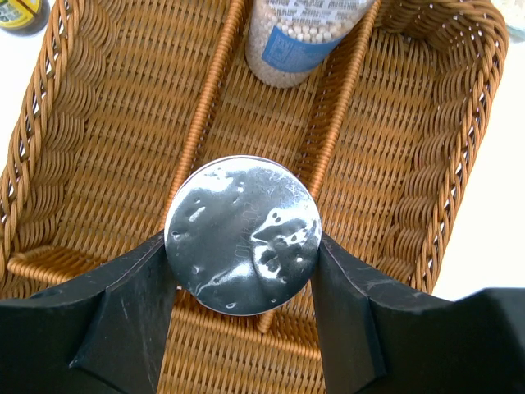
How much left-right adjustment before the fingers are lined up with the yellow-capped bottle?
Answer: left by 0.167 m
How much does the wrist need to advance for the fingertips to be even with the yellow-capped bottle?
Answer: ~0.168 m
